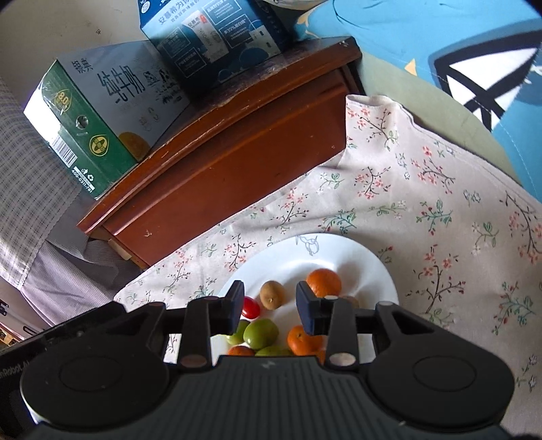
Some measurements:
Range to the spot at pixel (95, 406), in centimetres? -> 3.3 cm
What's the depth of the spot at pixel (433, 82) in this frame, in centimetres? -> 14.2 cm
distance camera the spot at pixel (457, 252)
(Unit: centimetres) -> 18.4 cm
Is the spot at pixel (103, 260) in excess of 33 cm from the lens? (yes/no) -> yes
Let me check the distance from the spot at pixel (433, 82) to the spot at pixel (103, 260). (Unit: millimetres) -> 690 mm
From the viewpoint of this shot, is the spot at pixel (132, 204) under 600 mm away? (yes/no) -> yes
